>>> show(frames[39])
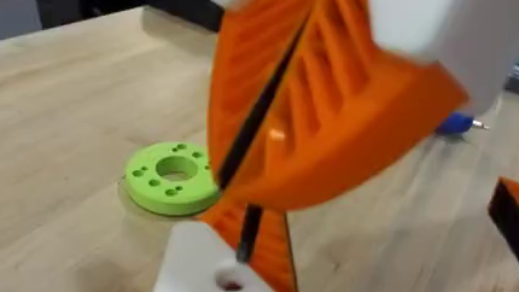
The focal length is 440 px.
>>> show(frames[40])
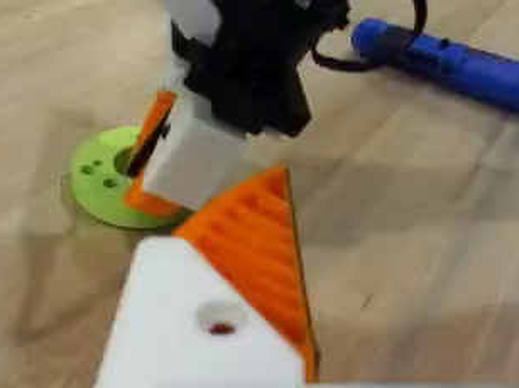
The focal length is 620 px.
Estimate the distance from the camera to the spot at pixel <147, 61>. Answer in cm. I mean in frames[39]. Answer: 62.6
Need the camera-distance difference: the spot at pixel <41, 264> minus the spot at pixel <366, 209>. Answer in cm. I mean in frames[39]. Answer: -10.0
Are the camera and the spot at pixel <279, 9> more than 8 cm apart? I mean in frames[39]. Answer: Yep.
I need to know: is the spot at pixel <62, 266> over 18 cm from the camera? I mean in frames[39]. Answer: Yep.
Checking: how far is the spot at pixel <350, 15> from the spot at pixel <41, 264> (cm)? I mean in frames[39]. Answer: 30.5
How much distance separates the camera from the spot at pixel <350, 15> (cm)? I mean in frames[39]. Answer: 11.9
